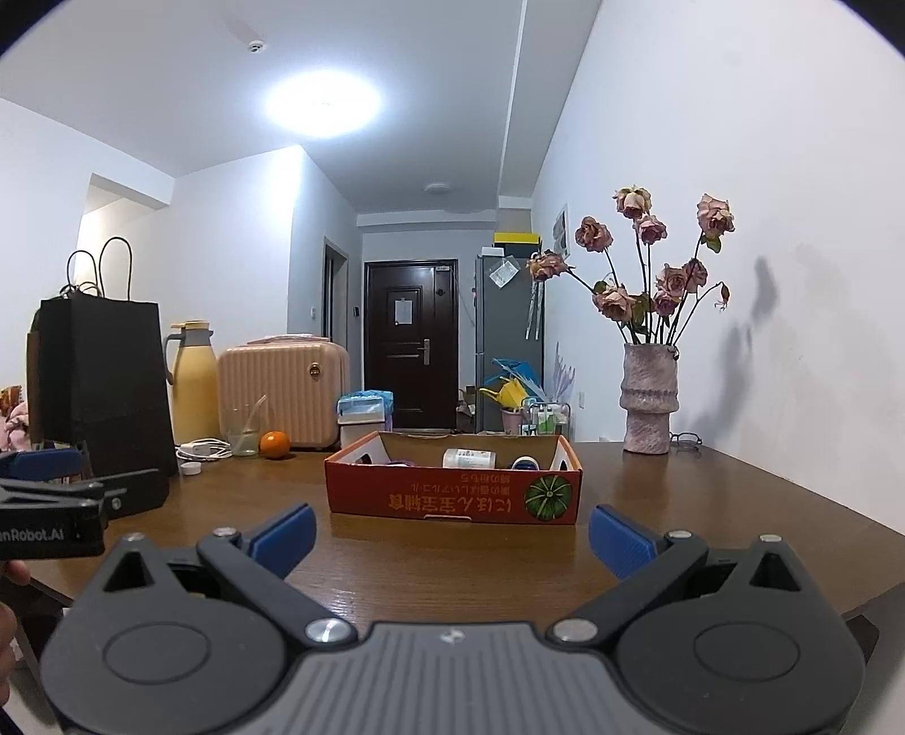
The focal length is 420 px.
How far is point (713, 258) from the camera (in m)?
0.837
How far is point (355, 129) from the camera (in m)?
2.672
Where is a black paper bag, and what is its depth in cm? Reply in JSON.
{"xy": [101, 372], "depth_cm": 46.8}
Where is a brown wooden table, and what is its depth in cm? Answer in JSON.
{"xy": [452, 559], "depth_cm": 41.7}
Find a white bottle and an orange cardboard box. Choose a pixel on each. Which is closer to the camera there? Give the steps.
White bottle: at (469, 458), depth ≈ 67.2 cm
Orange cardboard box: at (452, 500), depth ≈ 51.0 cm
Comparison: 51.0 < 67.2
Closer to the camera: orange cardboard box
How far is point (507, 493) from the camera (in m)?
0.499
